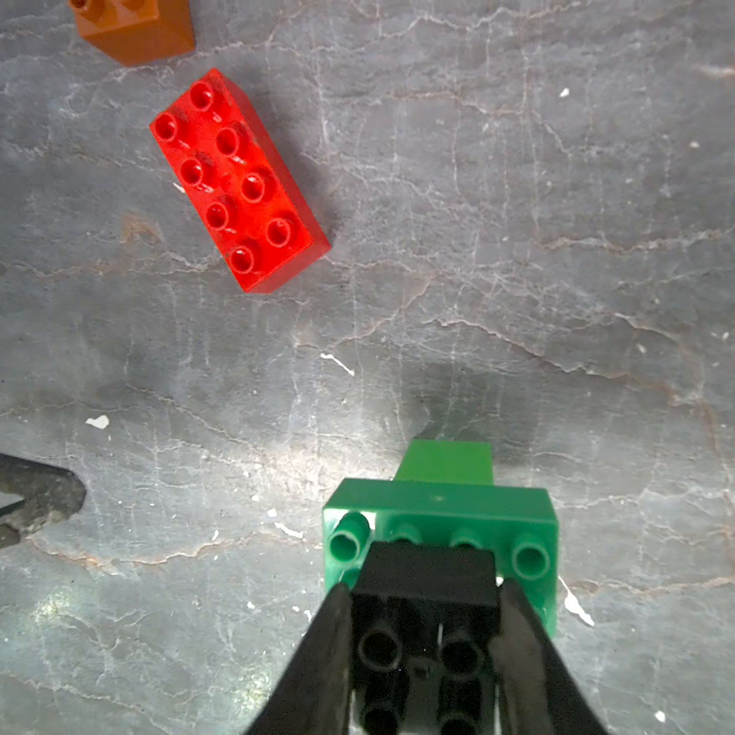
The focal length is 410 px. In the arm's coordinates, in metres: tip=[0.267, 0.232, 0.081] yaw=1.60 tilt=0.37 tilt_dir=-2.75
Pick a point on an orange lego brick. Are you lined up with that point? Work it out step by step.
Orange lego brick: at (139, 32)
Going straight down, the gripper lands at: (426, 600)
Offset right in the picture: about -0.110 m
Offset up in the picture: about 0.151 m
Picture right, in the arm's axes = (cos(yaw), sin(yaw)) = (cos(1.60), sin(1.60)) = (-0.029, 1.000)
Picture up, in the arm's axes = (-sin(yaw), cos(yaw)) = (-1.000, -0.029)
Move = offset right * picture right + offset up * picture up = -0.110 * (-0.029, 1.000) + 0.151 * (-1.000, -0.029) = (-0.148, -0.114) m
Goal = tip + move = (0.267, 0.232) + (-0.148, -0.114) = (0.119, 0.118) m
Distance to move = sqrt((-0.148)^2 + (-0.114)^2) = 0.187 m
Lined up (within 0.02 m)? 0.187 >= 0.02, so no
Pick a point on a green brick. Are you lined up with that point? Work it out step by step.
Green brick: at (405, 509)
Going straight down, the gripper lands at: (426, 600)
Offset right in the picture: about -0.008 m
Offset up in the picture: about 0.011 m
Picture right, in the arm's axes = (cos(yaw), sin(yaw)) = (cos(1.60), sin(1.60)) = (-0.029, 1.000)
Picture up, in the arm's axes = (-sin(yaw), cos(yaw)) = (-1.000, -0.029)
Move = offset right * picture right + offset up * picture up = -0.008 * (-0.029, 1.000) + 0.011 * (-1.000, -0.029) = (-0.011, -0.008) m
Goal = tip + move = (0.267, 0.232) + (-0.011, -0.008) = (0.256, 0.224) m
Distance to move = sqrt((-0.011)^2 + (-0.008)^2) = 0.014 m
Lined up (within 0.02 m)? 0.014 < 0.02, so yes
